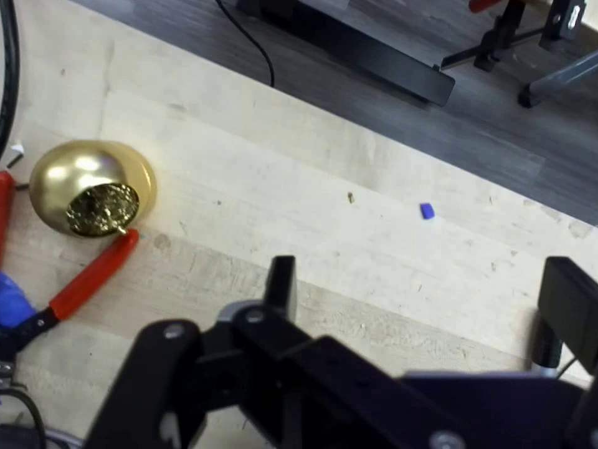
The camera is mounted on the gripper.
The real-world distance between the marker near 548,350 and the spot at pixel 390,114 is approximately 1028 millimeters.
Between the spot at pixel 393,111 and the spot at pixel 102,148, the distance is 1123 millimeters.
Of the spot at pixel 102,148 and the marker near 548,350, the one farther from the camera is the marker near 548,350.
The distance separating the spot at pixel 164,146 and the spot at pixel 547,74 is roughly 1206 millimeters.
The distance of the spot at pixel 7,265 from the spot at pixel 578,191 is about 1505 millimeters.
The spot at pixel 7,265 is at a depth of 367 millimeters.
